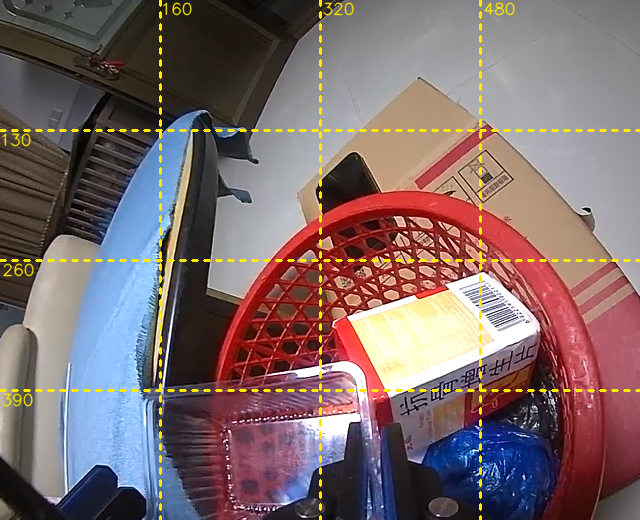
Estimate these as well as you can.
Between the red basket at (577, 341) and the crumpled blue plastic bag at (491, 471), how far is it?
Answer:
The segment joining the crumpled blue plastic bag at (491, 471) and the red basket at (577, 341) has a length of 7.2 cm.
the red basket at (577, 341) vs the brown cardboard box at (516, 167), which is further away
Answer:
Of the red basket at (577, 341) and the brown cardboard box at (516, 167), the one with the larger depth is the brown cardboard box.
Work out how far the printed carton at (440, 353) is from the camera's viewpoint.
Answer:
The printed carton at (440, 353) sits 13.7 cm from the camera.
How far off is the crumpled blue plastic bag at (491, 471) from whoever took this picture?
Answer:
The camera depth at the crumpled blue plastic bag at (491, 471) is 13.2 cm.
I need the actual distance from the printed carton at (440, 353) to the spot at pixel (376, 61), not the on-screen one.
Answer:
The vector from the printed carton at (440, 353) to the spot at pixel (376, 61) has a length of 153.8 cm.
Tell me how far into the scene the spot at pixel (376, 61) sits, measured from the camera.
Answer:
From the viewpoint of this photo, the spot at pixel (376, 61) is 140.2 cm away.
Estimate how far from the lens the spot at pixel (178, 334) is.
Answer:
Relative to the camera, the spot at pixel (178, 334) sits at a depth of 23.7 cm.
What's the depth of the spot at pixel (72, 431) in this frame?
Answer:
The depth of the spot at pixel (72, 431) is 57.4 cm.
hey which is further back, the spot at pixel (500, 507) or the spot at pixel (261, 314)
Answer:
Between the spot at pixel (261, 314) and the spot at pixel (500, 507), the one that lies farther from the camera is the spot at pixel (261, 314).
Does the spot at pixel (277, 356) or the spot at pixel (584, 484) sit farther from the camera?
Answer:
As for the spot at pixel (277, 356) and the spot at pixel (584, 484), the farther away is the spot at pixel (277, 356).
